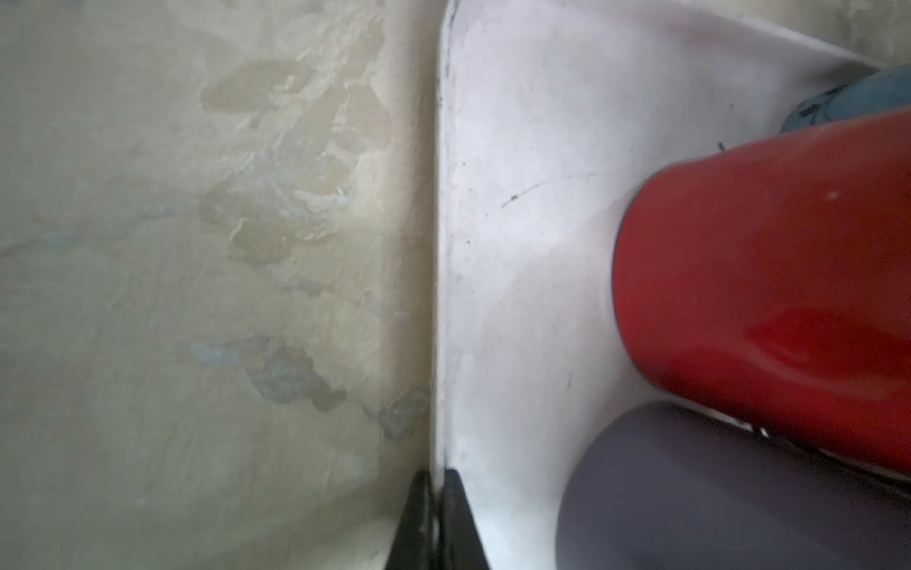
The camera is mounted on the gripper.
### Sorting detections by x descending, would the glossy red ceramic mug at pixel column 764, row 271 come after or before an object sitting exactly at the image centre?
Before

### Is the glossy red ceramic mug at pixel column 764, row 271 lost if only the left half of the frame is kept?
Yes

